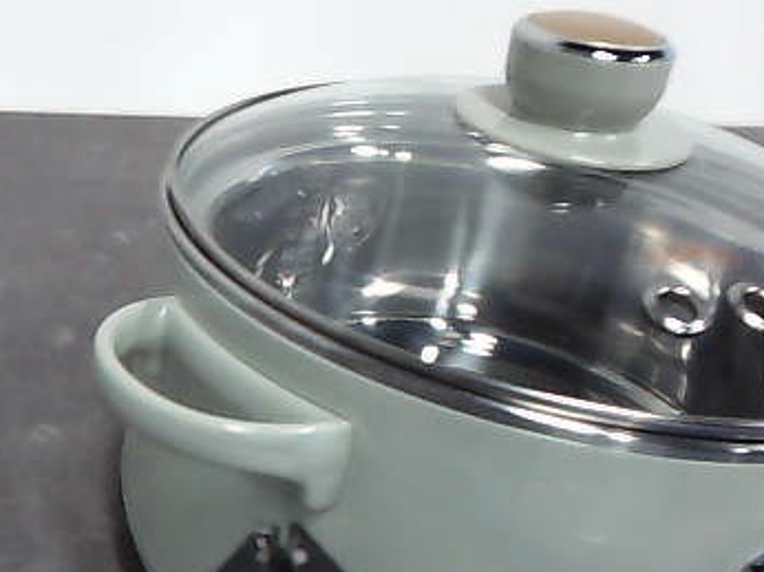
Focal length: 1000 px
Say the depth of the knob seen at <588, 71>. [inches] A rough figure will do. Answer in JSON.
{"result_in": 11}
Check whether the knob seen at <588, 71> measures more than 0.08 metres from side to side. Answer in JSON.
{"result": false}
